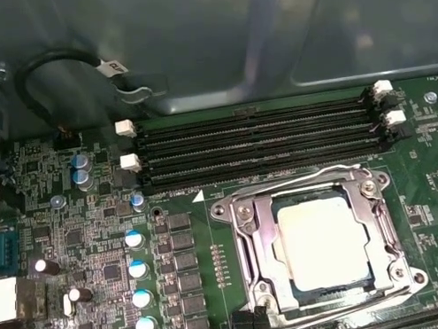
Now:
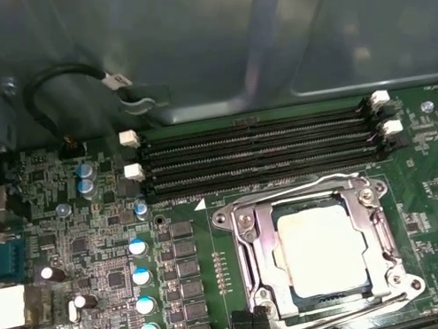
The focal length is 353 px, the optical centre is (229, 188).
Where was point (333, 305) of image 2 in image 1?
[334, 299]
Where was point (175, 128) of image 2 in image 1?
[173, 118]
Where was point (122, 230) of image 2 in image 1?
[118, 222]
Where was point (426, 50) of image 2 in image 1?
[430, 39]
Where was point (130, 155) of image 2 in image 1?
[126, 145]
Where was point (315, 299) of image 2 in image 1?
[316, 292]
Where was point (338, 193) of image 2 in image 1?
[339, 185]
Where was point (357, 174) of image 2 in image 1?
[358, 165]
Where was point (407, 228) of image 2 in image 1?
[410, 220]
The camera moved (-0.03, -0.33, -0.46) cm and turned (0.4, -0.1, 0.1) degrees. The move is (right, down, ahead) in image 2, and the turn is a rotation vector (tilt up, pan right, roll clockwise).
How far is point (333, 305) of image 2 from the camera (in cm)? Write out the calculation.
Match in image 1: (334, 299)
Lens distortion: small
Corrected for the turn = (334, 299) rotated by (-0.4, 0.1, -0.1) degrees = (335, 302)
Shift in y = 302 − 305 = -3 px, too small to triangulate
Depth ≈ 17.5 cm
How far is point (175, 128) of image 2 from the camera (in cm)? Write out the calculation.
Match in image 1: (173, 118)
Lens distortion: small
Corrected for the turn = (173, 118) rotated by (-0.4, 0.1, -0.1) degrees = (174, 121)
Shift in y = 121 − 128 = -7 px, too small to triangulate
Depth ≈ 20.9 cm
